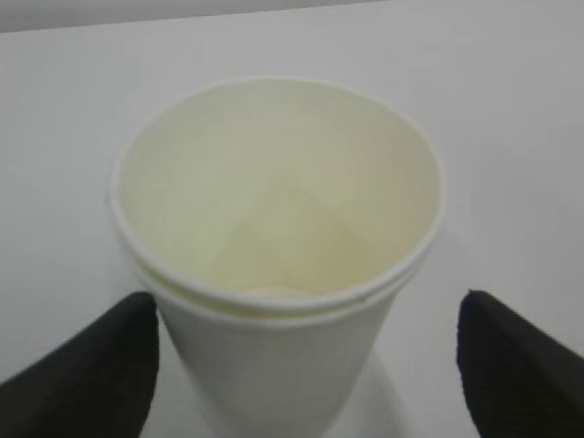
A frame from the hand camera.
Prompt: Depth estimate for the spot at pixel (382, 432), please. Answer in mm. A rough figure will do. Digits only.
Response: 148

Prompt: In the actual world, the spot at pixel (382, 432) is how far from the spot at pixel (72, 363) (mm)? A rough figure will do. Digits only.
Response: 98

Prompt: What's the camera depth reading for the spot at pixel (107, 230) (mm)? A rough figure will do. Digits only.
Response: 200

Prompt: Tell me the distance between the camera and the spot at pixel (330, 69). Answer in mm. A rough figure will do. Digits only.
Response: 301

